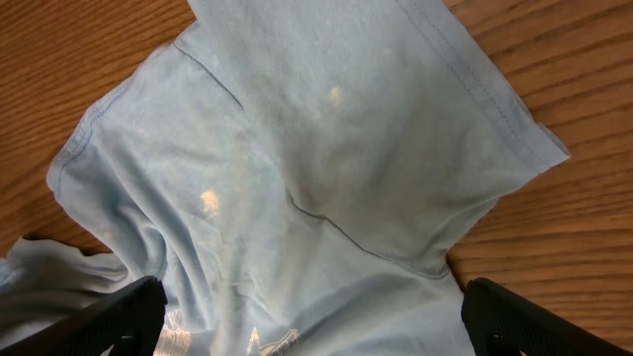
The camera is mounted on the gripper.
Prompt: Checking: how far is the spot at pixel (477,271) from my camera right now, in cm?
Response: 18.3

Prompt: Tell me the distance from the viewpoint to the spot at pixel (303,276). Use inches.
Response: 8.4

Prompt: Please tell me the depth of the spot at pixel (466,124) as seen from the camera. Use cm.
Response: 16.1

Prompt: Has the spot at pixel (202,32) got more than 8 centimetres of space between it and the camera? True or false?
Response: true

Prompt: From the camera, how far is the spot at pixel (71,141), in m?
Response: 0.231

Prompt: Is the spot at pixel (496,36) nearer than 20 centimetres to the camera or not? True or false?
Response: true

